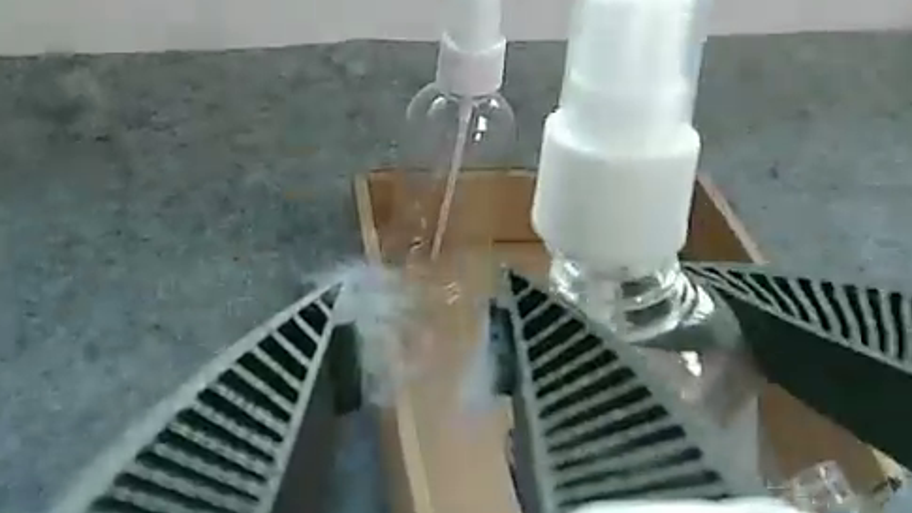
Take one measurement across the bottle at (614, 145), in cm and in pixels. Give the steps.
Real span ≈ 2.2 cm
Endpoints: (542, 145), (698, 145)
Span in the image = 698 - 542 = 156 px
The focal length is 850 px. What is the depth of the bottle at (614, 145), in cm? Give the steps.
Distance from the camera = focal length × real span / span in the image = 850 × 2.2 / 156 = 12.0 cm
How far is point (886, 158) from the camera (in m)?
0.47
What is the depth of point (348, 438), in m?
0.29
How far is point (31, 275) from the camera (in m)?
0.33
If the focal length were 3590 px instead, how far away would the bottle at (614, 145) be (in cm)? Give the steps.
Distance from the camera = focal length × real span / span in the image = 3590 × 2.2 / 156 = 50.6 cm
